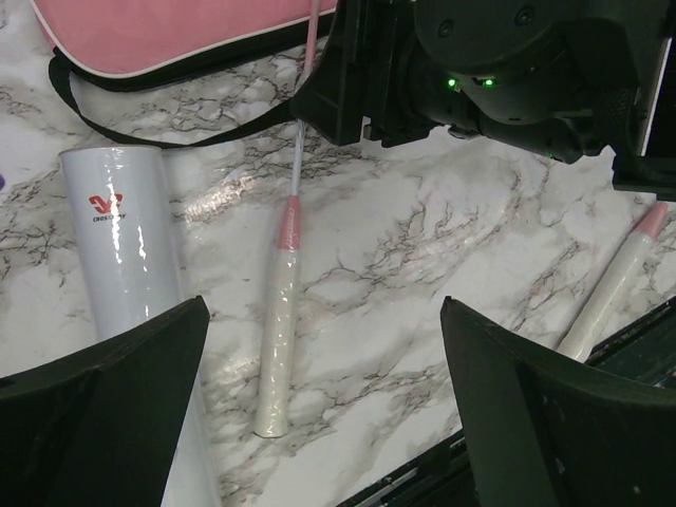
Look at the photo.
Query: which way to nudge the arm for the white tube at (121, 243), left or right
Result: Left
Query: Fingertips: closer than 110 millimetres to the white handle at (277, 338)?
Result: No
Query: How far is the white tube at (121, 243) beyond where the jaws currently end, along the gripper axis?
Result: 104 millimetres
